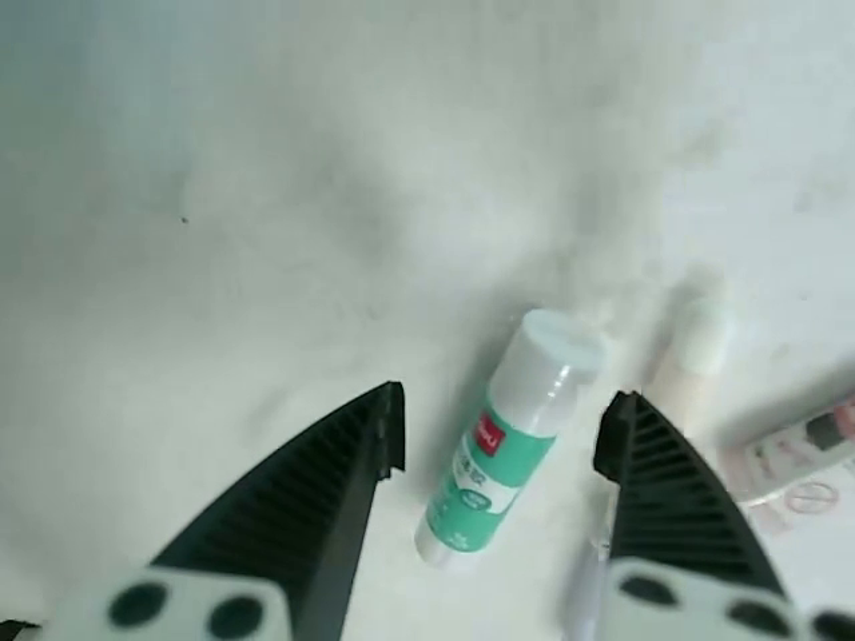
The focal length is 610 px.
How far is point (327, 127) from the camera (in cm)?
13.2
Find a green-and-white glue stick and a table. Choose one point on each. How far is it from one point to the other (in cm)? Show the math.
Green-and-white glue stick: pixel (515, 428), depth ≈ 14.6 cm
Table: pixel (269, 200), depth ≈ 14.3 cm
Difference in the image plane ≈ 8.0 cm
Depth difference = 14.6 − 14.3 = 0.3 cm
Distance = √(difference in the image plane² + depth difference²) = √(8.0² + 0.3²) = 8.0 cm
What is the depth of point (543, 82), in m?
0.120
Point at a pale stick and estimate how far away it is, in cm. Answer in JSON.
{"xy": [695, 341], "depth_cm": 15.0}
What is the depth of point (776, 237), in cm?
13.2
